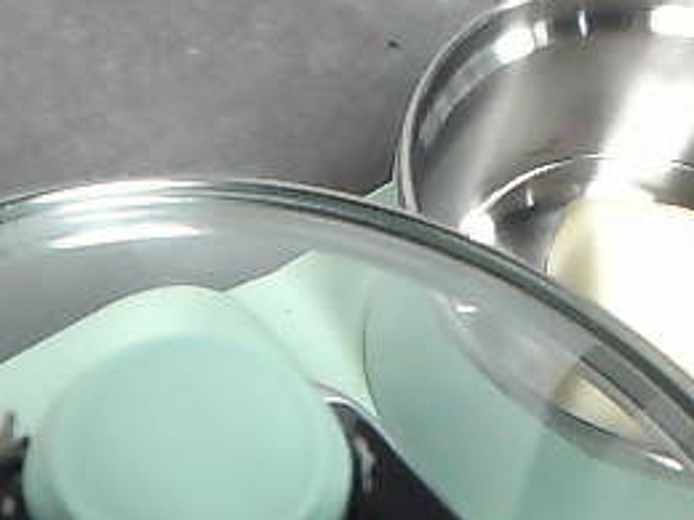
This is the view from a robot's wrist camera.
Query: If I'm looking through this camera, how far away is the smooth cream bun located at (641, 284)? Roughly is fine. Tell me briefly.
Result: 32 cm.
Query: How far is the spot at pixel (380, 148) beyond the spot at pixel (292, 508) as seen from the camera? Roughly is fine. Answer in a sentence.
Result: The spot at pixel (380, 148) is 39 cm farther back.
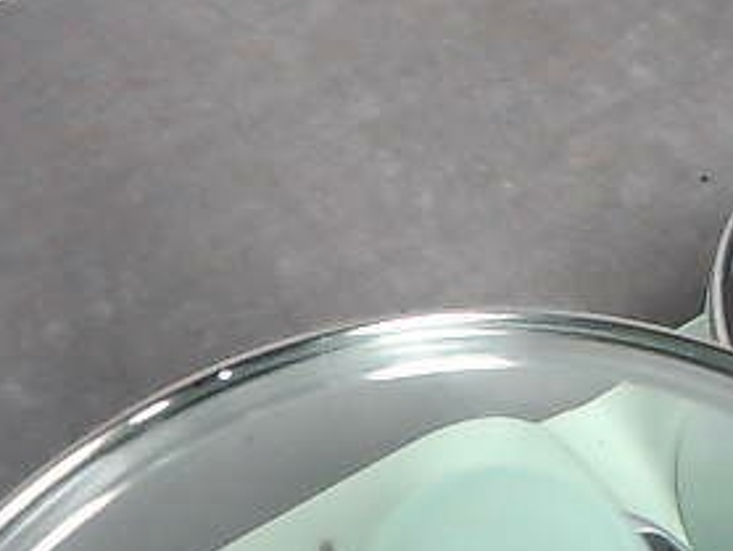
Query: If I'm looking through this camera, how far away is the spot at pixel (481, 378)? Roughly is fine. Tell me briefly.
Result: 19 cm.
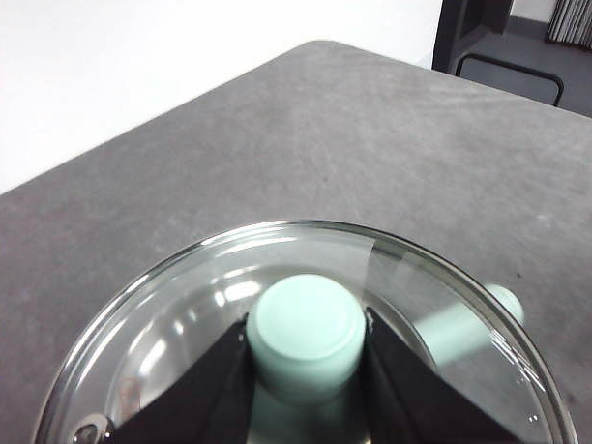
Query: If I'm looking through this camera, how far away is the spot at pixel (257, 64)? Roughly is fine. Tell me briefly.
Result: 79 cm.
